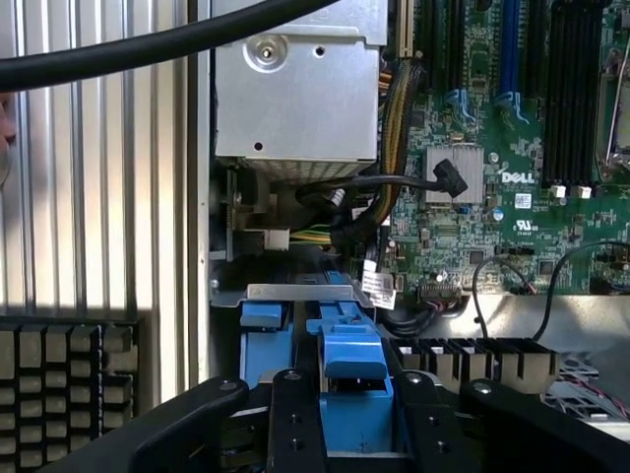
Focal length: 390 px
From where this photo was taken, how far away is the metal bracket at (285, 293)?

The metal bracket at (285, 293) sits about 16.3 cm away.

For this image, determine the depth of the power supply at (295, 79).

14.6 cm, roughly.

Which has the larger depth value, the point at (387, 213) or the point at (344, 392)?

That's the point at (387, 213).

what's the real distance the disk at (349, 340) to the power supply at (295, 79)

Around 9.7 cm, point to point.

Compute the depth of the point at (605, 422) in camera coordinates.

Depth: 23.7 cm.

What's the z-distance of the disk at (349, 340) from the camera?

Roughly 11.7 cm from the viewpoint.

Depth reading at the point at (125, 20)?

The depth is 30.0 cm.

